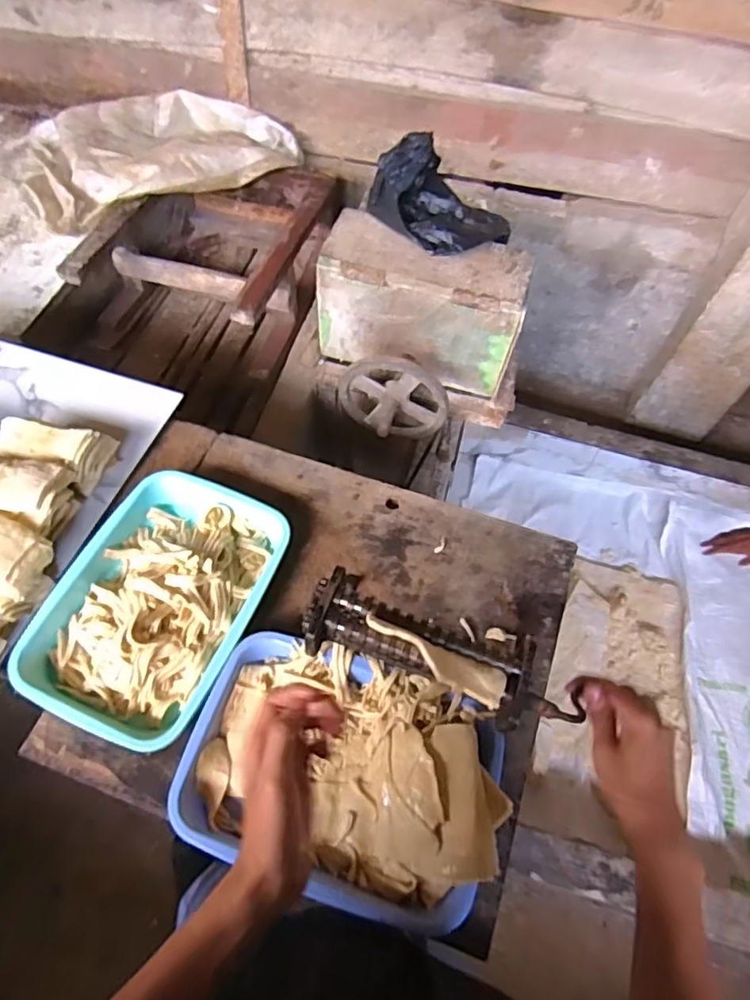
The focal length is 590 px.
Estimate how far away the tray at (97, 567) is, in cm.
71.0
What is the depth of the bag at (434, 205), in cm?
97.8
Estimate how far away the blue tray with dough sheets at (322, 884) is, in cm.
60.4
